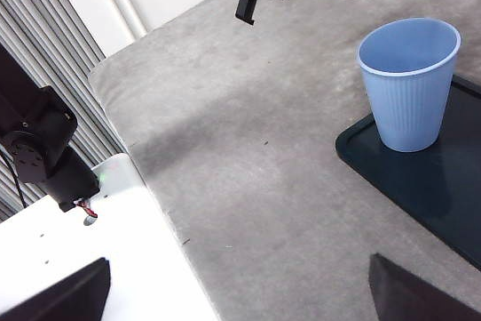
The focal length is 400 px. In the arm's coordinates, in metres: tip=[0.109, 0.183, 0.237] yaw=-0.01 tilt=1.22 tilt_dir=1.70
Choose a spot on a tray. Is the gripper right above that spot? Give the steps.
Tray: pixel (472, 183)
Spot straight below the gripper: below the image
Error right in the image ≈ 0.144 m
Error up in the image ≈ 0.188 m
Image right, in the arm's axes = (cos(yaw), sin(yaw)) = (cos(-0.01), sin(-0.01)) = (1.000, -0.010)
Image up, in the arm's axes = (-sin(yaw), cos(yaw)) = (0.010, 1.000)
Move = error right × image right + error up × image up = 0.144 × (1.000, -0.010) + 0.188 × (0.010, 1.000) = (0.146, 0.187) m
Goal = tip + move = (0.109, 0.183) + (0.146, 0.187) = (0.255, 0.370) m
Length of the move = √(0.146² + 0.187²) = 0.237 m
Lined up (within 0.02 m)? 0.237 ≥ 0.02, so no
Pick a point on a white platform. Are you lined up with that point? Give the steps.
White platform: pixel (126, 299)
Spot straight below the gripper: below the image
Error right in the image ≈ -0.202 m
Error up in the image ≈ 0.141 m
Image right, in the arm's axes = (cos(yaw), sin(yaw)) = (cos(-0.01), sin(-0.01)) = (1.000, -0.010)
Image up, in the arm's axes = (-sin(yaw), cos(yaw)) = (0.010, 1.000)
Move = error right × image right + error up × image up = -0.202 × (1.000, -0.010) + 0.141 × (0.010, 1.000) = (-0.201, 0.143) m
Goal = tip + move = (0.109, 0.183) + (-0.201, 0.143) = (-0.092, 0.326) m
Length of the move = √((-0.201)² + 0.143²) = 0.247 m
Lined up (within 0.02 m)? 0.247 ≥ 0.02, so no
